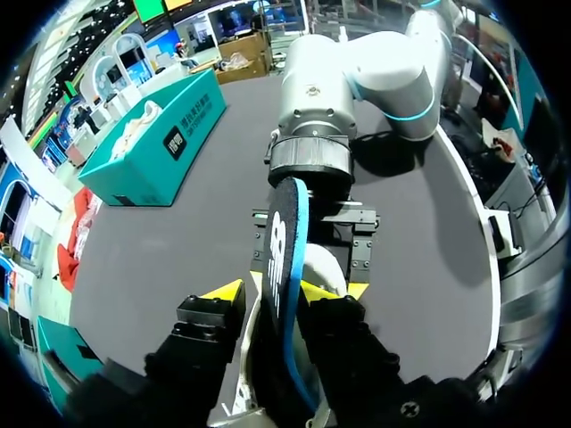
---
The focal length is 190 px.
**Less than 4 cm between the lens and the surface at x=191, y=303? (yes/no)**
No

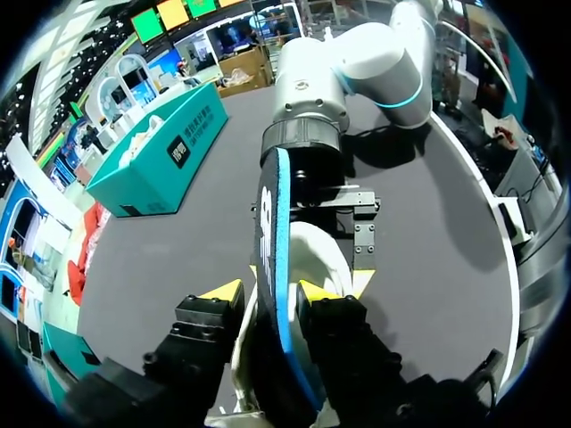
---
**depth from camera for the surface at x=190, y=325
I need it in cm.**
7.3 cm

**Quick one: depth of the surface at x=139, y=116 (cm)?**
356.2 cm

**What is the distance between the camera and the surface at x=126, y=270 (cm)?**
29.2 cm

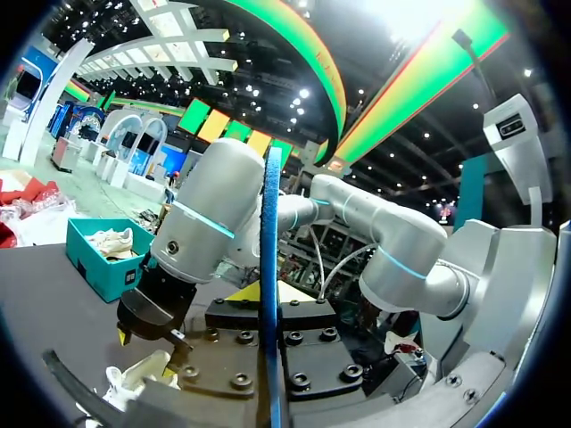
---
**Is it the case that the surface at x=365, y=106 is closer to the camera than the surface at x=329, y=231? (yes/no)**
No

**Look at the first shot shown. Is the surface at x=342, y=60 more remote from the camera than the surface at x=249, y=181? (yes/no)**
No

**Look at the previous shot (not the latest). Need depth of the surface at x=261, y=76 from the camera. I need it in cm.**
234.0 cm

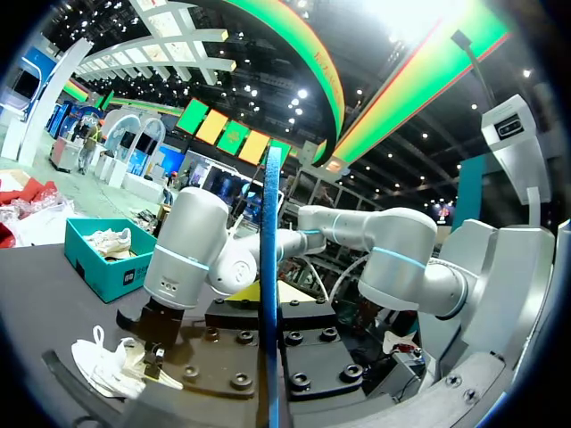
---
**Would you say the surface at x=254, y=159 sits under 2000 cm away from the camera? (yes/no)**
Yes

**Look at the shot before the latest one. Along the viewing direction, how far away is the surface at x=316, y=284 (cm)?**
245.8 cm

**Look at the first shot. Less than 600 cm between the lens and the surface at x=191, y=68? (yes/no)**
Yes

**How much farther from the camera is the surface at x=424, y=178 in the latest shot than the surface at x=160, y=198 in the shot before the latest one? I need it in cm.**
122.5 cm

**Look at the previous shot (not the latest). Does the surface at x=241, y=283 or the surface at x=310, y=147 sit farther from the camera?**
The surface at x=310, y=147

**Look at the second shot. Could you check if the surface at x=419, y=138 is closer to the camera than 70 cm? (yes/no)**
Yes

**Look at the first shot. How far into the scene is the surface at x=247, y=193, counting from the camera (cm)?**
31.1 cm

